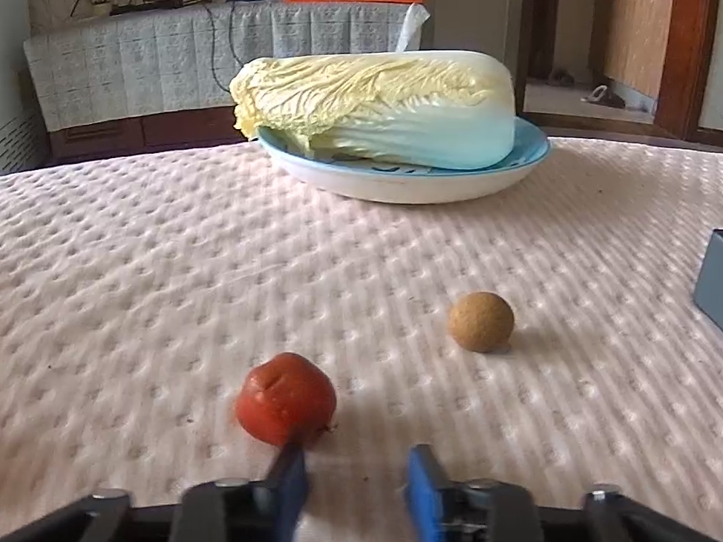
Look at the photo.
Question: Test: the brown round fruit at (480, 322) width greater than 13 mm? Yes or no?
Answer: Yes

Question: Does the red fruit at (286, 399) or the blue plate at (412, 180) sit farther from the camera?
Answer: The blue plate

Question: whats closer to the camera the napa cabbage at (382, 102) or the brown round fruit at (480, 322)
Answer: The brown round fruit

